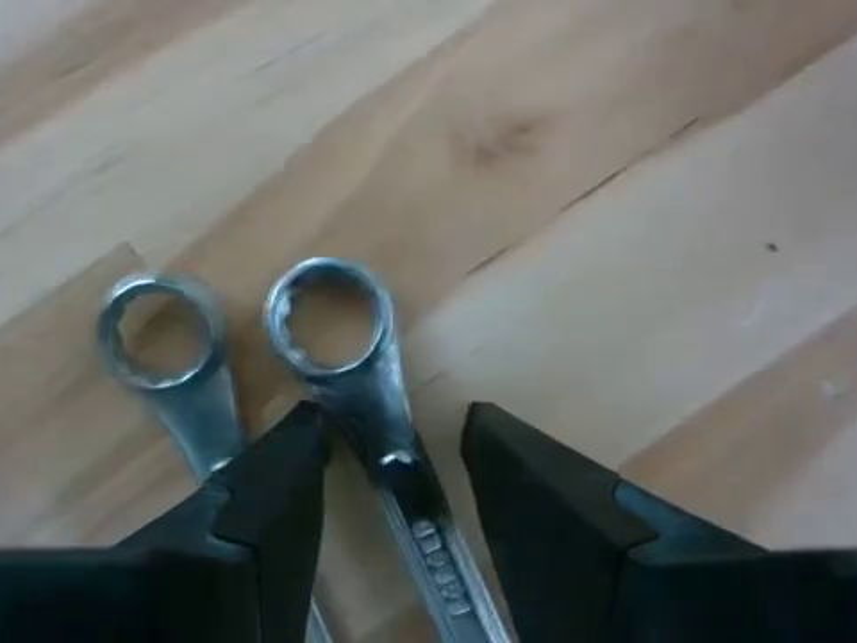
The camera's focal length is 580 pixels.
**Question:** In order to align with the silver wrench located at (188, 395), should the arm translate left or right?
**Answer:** I'm going with left.

